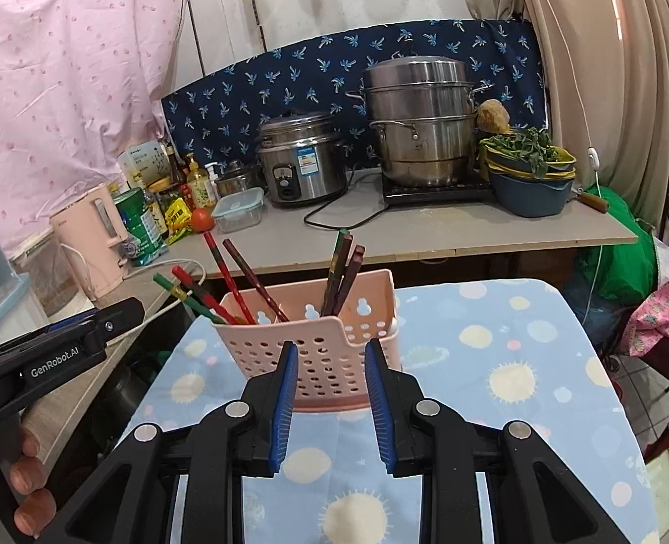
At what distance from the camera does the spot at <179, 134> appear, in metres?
Roughly 1.063 metres from the viewpoint.
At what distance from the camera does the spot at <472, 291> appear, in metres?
Roughly 0.472 metres from the viewpoint.
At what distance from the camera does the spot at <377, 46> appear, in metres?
Roughly 0.807 metres from the viewpoint.
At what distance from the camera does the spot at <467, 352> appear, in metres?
Roughly 0.369 metres from the viewpoint.
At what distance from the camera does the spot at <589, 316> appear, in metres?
Roughly 0.695 metres from the viewpoint.
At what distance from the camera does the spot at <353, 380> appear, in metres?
Roughly 0.319 metres from the viewpoint.
